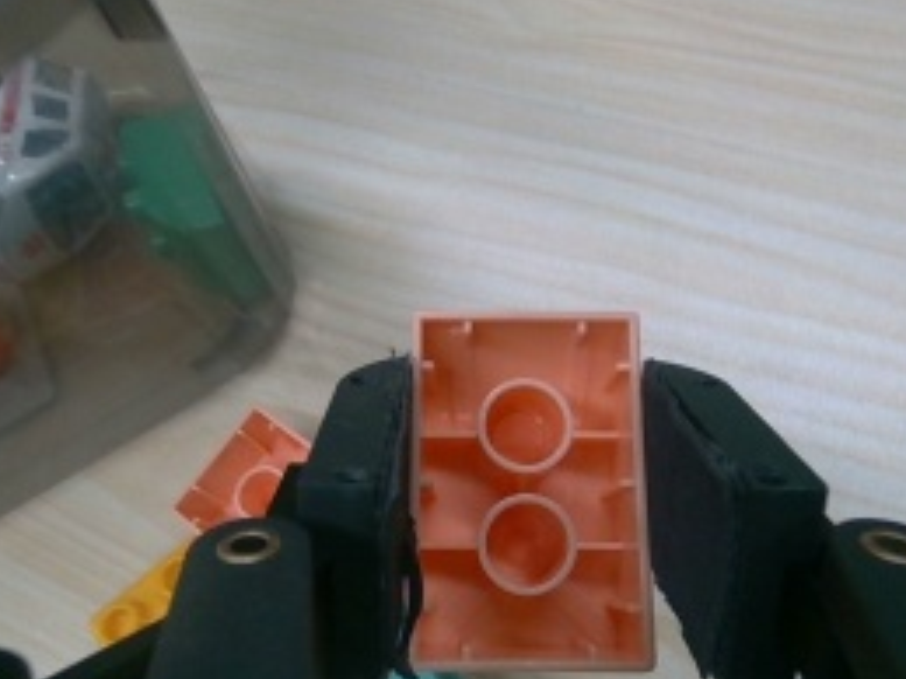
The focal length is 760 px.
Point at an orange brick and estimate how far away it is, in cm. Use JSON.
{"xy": [529, 488], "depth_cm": 9.6}
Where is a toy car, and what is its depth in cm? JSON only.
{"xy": [19, 138], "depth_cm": 11.6}
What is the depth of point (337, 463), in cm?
7.6
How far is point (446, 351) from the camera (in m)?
0.103
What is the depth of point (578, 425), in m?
0.099
